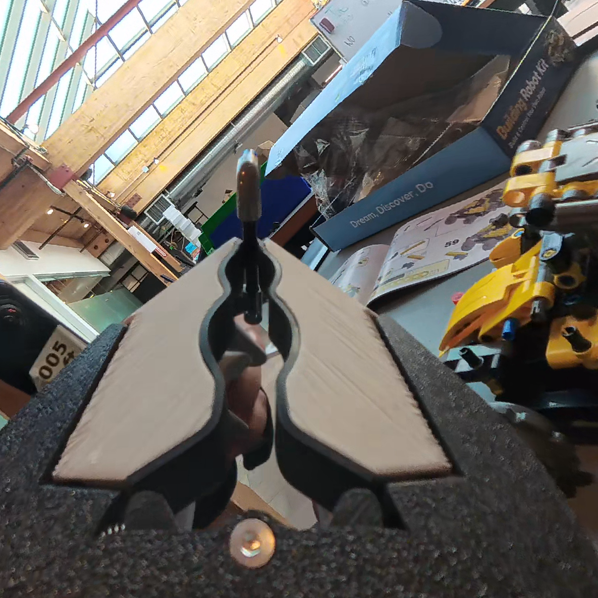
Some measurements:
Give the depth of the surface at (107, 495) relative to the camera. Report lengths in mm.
59 mm from the camera.

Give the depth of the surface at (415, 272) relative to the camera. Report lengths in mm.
380 mm from the camera.

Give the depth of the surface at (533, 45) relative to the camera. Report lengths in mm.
454 mm from the camera.

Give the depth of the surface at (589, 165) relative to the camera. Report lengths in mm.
133 mm from the camera.

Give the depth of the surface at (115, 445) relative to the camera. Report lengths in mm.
66 mm from the camera.

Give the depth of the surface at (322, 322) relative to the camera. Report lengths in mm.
97 mm from the camera.

